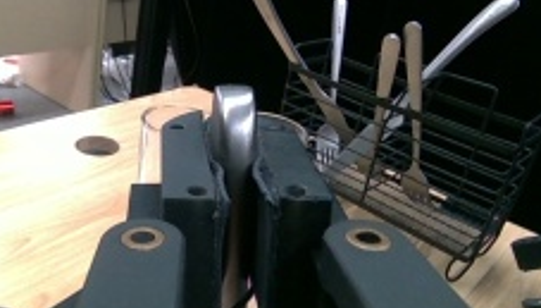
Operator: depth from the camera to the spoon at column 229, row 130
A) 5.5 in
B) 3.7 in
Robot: B
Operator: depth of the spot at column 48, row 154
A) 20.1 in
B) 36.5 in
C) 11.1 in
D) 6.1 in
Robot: A
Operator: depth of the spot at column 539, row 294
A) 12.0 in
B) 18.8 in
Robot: B
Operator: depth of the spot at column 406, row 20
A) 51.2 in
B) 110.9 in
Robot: A
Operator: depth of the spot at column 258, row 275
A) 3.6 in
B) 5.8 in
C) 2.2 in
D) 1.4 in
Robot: A
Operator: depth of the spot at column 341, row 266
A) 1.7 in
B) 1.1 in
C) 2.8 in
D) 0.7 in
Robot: C
